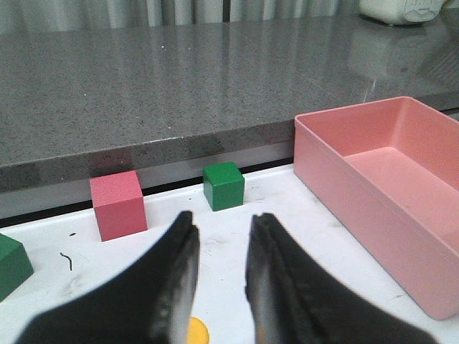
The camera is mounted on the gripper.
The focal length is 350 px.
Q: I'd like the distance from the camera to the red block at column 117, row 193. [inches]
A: 17.8 inches
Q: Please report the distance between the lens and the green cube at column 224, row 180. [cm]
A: 49.7 centimeters
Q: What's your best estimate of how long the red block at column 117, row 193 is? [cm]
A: 8.2 centimeters
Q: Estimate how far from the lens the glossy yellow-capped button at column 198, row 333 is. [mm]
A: 286 millimeters
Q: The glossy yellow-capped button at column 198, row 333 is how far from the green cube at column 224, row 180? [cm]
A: 23.7 centimeters
